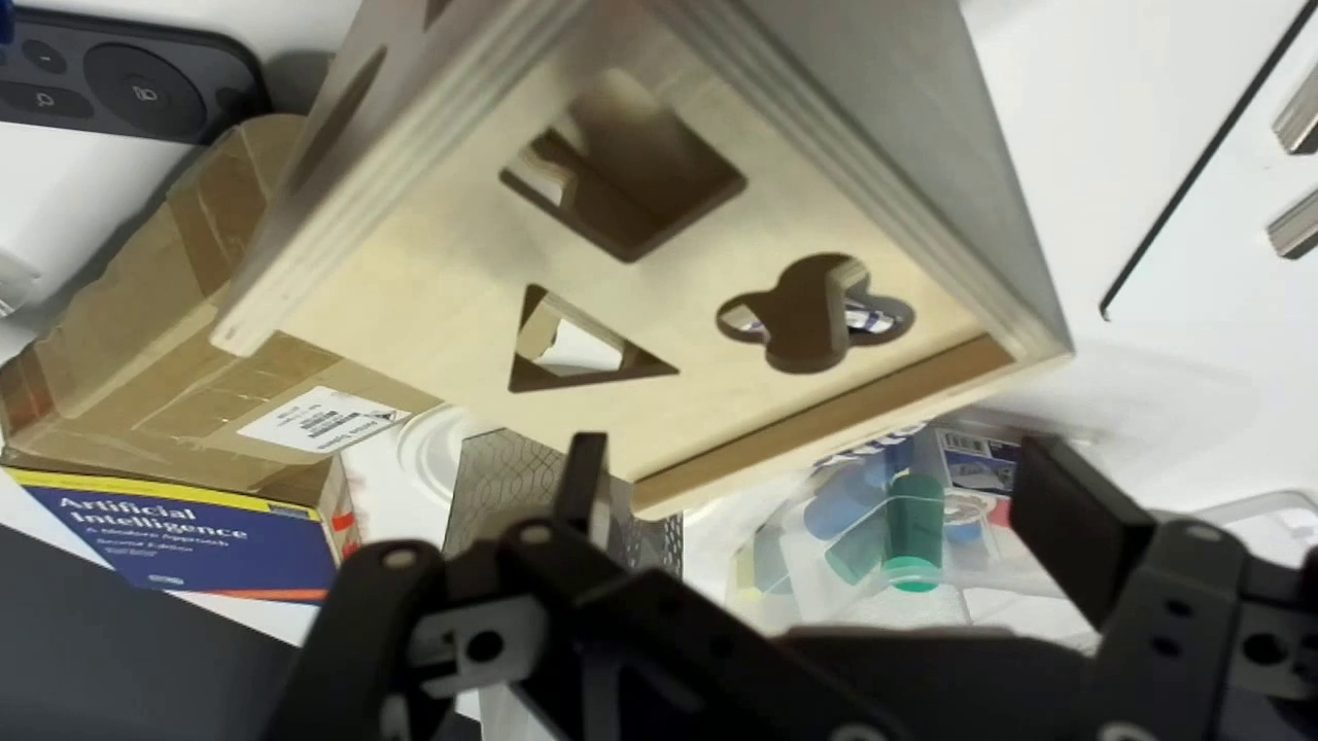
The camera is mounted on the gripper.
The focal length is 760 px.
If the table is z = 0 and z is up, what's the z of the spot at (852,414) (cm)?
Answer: Its height is 13 centimetres.
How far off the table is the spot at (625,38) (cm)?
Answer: It's 13 centimetres up.
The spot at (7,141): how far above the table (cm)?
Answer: It's 0 centimetres up.
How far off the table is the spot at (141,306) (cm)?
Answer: Its height is 6 centimetres.
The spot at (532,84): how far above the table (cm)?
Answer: Its height is 13 centimetres.
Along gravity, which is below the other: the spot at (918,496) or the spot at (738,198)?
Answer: The spot at (918,496) is lower.
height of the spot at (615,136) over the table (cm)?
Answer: It's 12 centimetres up.
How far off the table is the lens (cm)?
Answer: It's 23 centimetres up.
